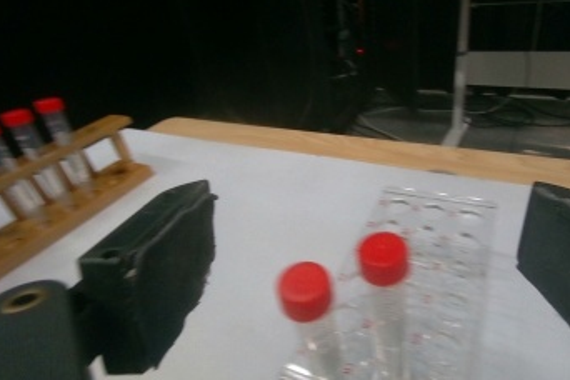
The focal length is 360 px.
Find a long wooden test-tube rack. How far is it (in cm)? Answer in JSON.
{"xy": [12, 242], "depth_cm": 37.2}
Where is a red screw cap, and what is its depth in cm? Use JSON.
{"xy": [14, 117], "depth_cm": 34.5}
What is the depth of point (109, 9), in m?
1.247
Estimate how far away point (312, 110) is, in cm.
168.6
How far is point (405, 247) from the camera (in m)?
0.141
